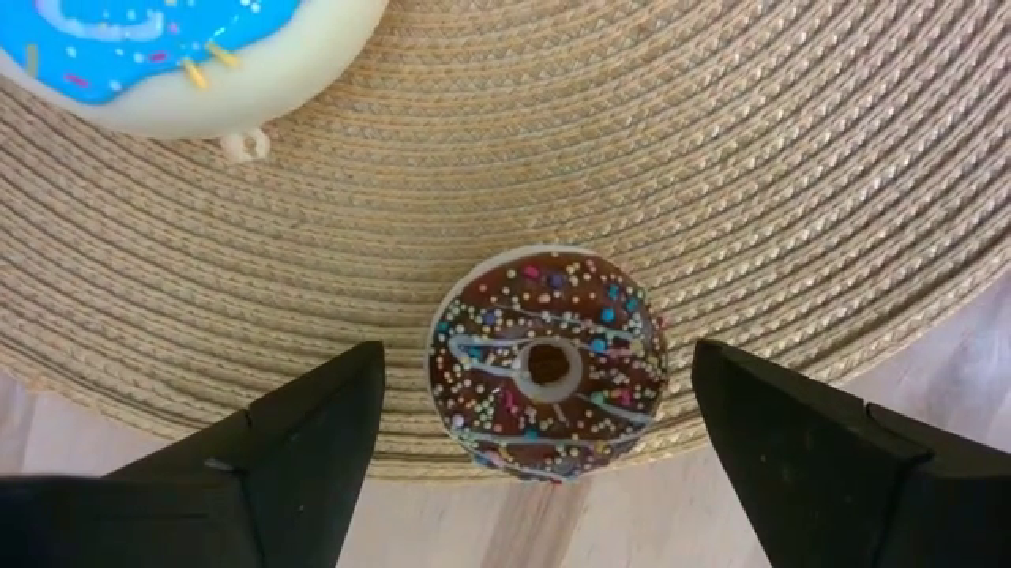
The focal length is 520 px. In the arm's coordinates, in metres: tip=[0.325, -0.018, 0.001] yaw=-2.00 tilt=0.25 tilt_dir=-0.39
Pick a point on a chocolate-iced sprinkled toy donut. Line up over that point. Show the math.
Chocolate-iced sprinkled toy donut: at (545, 360)
Going straight down, the gripper lands at: (553, 368)
Gap right in the image ≈ -0.002 m
Gap up in the image ≈ 0.004 m
Image right, in the arm's axes = (cos(yaw), sin(yaw)) = (cos(-2.00), sin(-2.00)) = (-0.416, -0.909)
Image up, in the arm's axes = (-sin(yaw), cos(yaw)) = (0.909, -0.416)
Move = gap right × image right + gap up × image up = -0.002 × (-0.416, -0.909) + 0.004 × (0.909, -0.416) = (0.004, 0.000) m
Target = tip + move = (0.325, -0.018) + (0.004, 0.000) = (0.329, -0.018) m
Distance to move = √(0.004² + 0.000²) = 0.004 m
Lined up already (within 0.02 m)? 0.004 < 0.02, so yes
